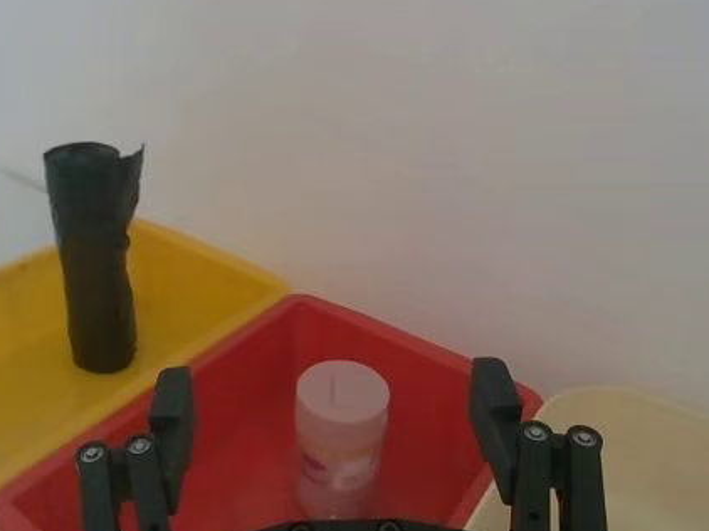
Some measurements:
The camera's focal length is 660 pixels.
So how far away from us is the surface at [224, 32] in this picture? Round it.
50 centimetres

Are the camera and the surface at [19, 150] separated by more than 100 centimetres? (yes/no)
No

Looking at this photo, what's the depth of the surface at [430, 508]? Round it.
39 centimetres

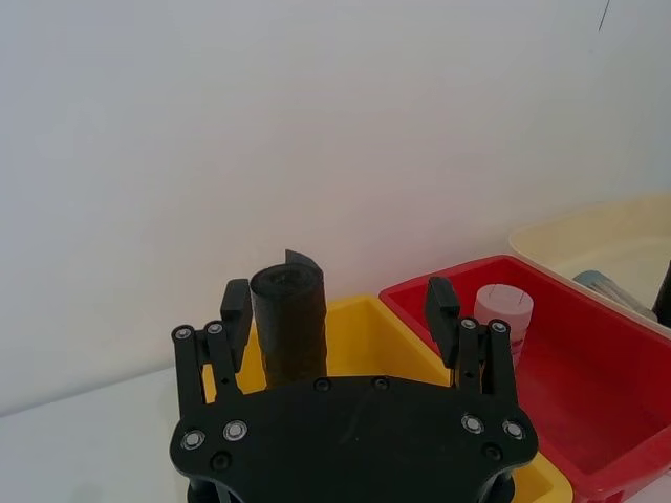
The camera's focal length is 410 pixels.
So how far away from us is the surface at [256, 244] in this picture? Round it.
42 centimetres

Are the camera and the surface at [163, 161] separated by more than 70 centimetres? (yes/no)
No

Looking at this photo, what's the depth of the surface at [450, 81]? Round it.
44 centimetres

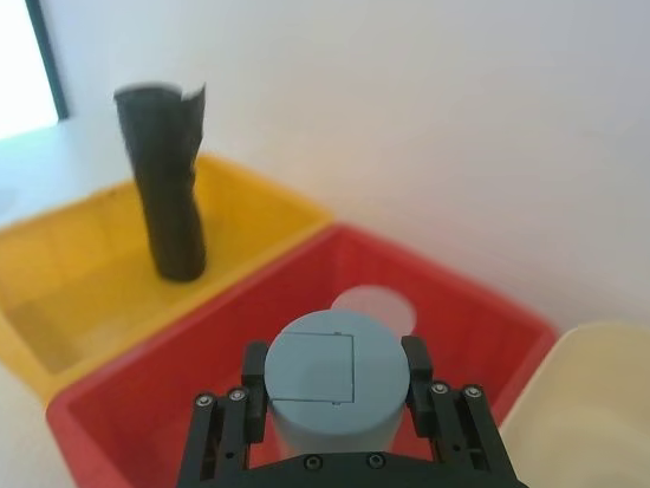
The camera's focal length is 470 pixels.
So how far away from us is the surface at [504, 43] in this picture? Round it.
31 centimetres

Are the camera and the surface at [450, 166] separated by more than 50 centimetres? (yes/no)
No

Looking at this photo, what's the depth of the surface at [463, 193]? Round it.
37 centimetres

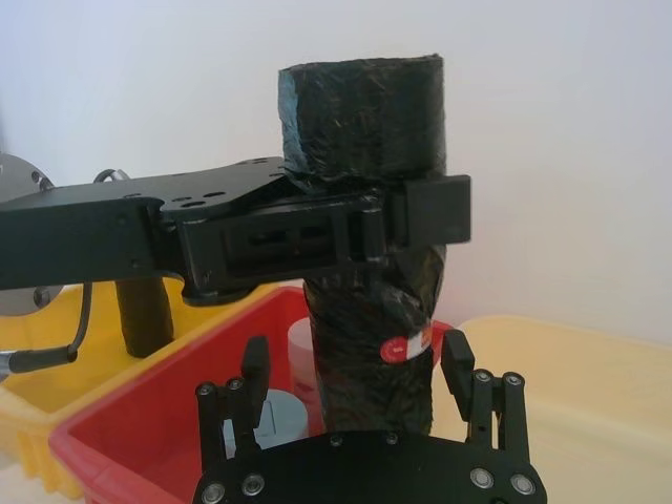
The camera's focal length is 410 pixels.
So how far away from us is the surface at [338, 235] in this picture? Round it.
11 centimetres

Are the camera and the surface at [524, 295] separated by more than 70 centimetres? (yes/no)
No

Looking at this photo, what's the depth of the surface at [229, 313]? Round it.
38 centimetres

